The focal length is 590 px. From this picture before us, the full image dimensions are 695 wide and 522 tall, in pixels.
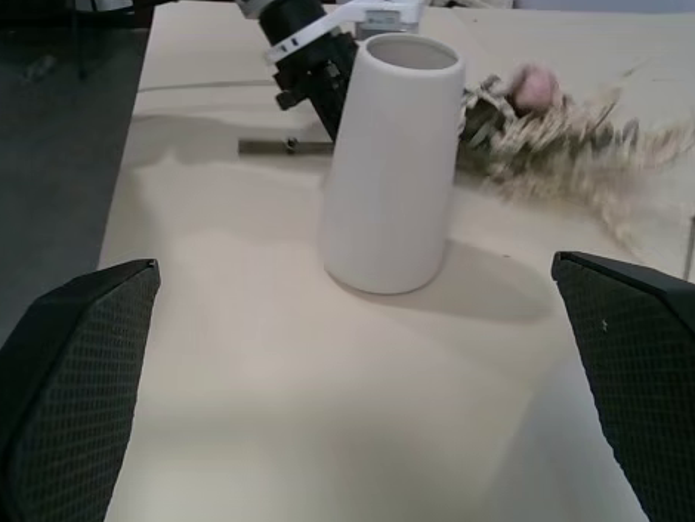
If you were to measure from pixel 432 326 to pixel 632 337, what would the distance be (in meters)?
0.259

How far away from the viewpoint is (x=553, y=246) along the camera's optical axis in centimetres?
40.3

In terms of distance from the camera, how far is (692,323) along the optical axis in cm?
7.2

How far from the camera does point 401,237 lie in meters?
0.325

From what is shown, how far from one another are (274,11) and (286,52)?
2.9 centimetres

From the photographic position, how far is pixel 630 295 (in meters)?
0.082

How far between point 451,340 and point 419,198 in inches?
3.25

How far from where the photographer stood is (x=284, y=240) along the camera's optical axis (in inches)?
14.79

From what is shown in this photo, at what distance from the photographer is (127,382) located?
3.34 inches

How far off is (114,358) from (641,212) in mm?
456

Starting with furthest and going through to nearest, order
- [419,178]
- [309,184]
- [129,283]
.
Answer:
[309,184] → [419,178] → [129,283]

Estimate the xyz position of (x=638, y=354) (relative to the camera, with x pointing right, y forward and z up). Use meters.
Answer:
(0.039, 0.080, -0.012)

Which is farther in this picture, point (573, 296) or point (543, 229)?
point (543, 229)

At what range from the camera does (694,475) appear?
0.071 meters

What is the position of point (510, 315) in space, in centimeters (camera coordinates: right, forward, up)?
(9.6, 35.2, -3.2)

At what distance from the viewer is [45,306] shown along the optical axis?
72 millimetres

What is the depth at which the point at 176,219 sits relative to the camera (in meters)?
0.380

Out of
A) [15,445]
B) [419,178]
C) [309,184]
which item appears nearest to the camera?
[15,445]

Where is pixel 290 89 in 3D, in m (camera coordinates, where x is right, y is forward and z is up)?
(-0.041, 0.412, 0.124)

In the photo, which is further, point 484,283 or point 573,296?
point 484,283

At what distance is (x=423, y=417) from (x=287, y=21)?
0.269 metres

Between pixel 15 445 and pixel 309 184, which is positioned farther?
pixel 309 184

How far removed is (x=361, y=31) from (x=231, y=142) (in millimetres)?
138
